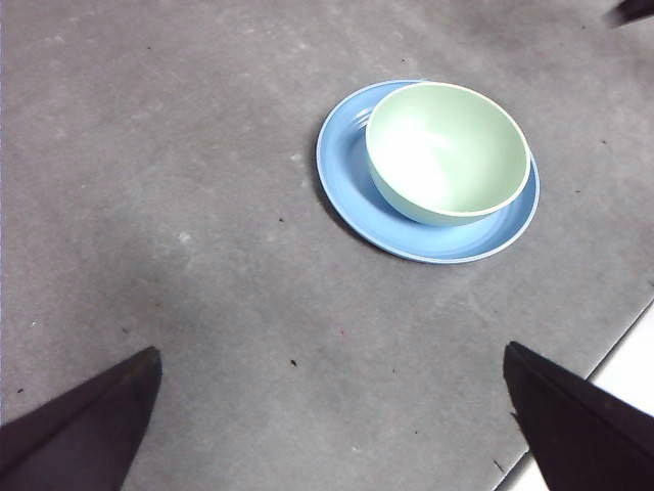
Question: The green bowl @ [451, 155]: left or right of the hand? Return JSON.
Answer: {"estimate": "right"}

Question: Quick check: fingertips to the green bowl, along the approach axis, how far? I need it in mm. Return JSON.
Answer: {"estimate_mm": 333}

Question: What's the lateral misalignment of the blue plate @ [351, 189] relative to the jaws? I need it in mm. Return JSON. Use signs: + is right.
Answer: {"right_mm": 14}

Question: how far ahead of the gripper tips is the blue plate along its axis
I need it in mm. Return JSON.
Answer: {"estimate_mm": 302}

